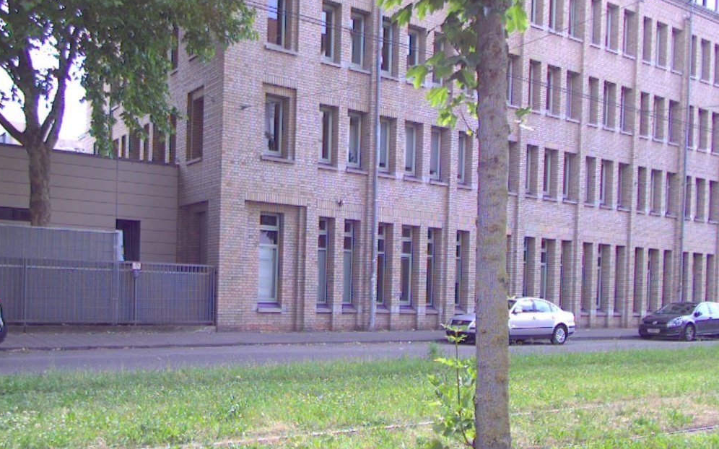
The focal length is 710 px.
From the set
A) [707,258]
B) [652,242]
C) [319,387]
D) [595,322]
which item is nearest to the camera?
[319,387]

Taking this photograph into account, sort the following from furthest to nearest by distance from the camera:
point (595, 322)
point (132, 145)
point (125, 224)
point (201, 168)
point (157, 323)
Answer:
point (595, 322), point (132, 145), point (125, 224), point (201, 168), point (157, 323)

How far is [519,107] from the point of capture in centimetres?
349

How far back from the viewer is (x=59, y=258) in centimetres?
1815

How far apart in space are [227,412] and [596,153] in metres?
28.4

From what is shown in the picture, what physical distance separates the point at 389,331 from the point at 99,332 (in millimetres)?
8866

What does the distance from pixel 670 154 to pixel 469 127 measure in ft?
118

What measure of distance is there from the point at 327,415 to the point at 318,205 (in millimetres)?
16154

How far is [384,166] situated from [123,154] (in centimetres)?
1035

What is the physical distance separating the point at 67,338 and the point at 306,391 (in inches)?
377

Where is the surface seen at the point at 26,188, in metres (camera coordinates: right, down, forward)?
(-9.02, -1.00, 18.53)

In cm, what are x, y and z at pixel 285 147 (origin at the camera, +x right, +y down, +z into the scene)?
(-239, -231, 2266)

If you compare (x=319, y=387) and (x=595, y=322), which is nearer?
(x=319, y=387)

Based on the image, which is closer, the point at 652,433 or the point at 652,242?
the point at 652,433

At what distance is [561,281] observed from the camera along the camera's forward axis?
1235 inches

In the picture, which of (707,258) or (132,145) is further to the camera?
(707,258)

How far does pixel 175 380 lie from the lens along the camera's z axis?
31.2 feet

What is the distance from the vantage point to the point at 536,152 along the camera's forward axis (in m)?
30.3

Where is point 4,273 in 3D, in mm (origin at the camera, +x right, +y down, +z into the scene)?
(-9066, 1148, 17242)

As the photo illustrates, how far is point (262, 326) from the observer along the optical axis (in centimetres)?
2160

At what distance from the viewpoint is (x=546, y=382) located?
35.1 ft

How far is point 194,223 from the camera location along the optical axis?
23.0 m

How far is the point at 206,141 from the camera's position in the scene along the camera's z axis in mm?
21514
